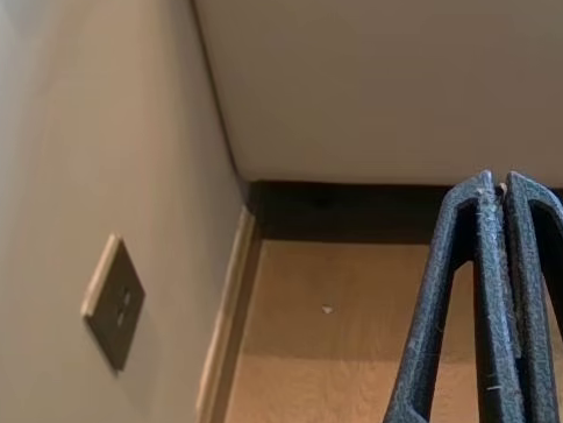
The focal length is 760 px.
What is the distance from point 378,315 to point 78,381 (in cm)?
54.0

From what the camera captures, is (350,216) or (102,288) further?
(350,216)

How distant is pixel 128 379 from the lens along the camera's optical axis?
28.18 inches

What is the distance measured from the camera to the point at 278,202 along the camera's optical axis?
1253 millimetres

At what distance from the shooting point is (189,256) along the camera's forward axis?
90.0 cm

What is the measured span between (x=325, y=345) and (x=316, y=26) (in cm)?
43.3

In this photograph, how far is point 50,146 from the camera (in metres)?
0.577

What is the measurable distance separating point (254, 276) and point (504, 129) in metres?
0.431

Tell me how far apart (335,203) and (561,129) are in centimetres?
41.7

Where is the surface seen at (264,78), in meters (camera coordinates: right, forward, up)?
(-0.017, 0.945, 0.158)

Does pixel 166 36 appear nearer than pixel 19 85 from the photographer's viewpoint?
No

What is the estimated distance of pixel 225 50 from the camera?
0.926 m

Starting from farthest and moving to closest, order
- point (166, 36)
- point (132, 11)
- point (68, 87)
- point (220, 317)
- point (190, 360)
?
point (220, 317)
point (190, 360)
point (166, 36)
point (132, 11)
point (68, 87)

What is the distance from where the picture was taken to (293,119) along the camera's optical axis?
985 mm

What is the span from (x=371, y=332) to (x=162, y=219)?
38.5cm

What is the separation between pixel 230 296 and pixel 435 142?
345 millimetres

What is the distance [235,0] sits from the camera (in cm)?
87.3

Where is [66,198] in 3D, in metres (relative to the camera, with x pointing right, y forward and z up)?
(-0.153, 0.601, 0.008)

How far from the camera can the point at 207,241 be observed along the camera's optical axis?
38.49 inches

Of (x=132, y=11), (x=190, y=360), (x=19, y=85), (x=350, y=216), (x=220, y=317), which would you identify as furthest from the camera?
(x=350, y=216)

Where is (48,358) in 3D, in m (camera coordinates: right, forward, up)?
(-0.160, 0.572, -0.104)

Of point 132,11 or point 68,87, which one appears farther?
point 132,11

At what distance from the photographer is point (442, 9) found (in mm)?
837
